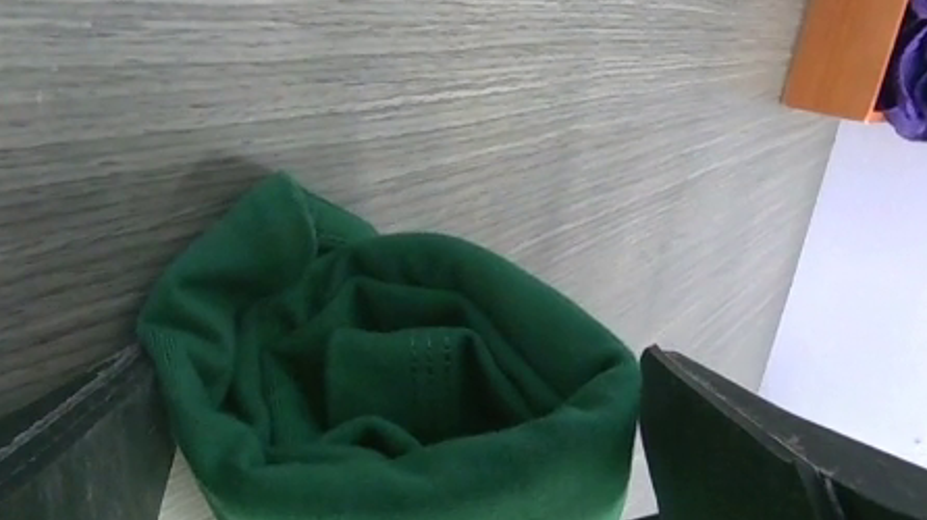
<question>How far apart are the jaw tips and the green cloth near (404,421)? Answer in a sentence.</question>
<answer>I estimate 0.011 m.</answer>
